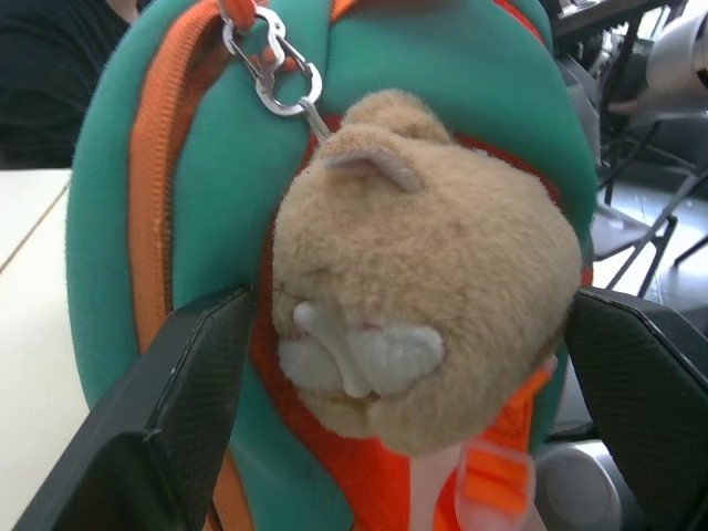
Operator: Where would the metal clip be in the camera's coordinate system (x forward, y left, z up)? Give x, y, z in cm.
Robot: (9.9, 2.0, 4.4)
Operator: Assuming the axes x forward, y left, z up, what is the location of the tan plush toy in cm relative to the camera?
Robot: (7.9, -1.3, 0.2)
